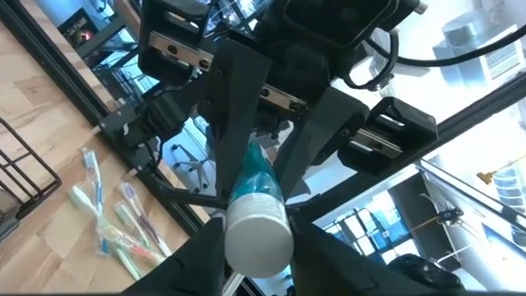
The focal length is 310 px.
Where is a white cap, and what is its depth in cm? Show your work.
Pixel: (258, 245)
Endpoints: (258, 214), (258, 277)
Size in the image = 277 − 214 = 63 px
Physical size ≈ 2.1 cm
Depth = focal length × physical size / size in the image = 310 × 2.1 / 63 = 10.3 cm
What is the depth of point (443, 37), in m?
2.62
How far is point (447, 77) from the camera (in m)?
2.84
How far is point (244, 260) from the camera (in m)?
0.10
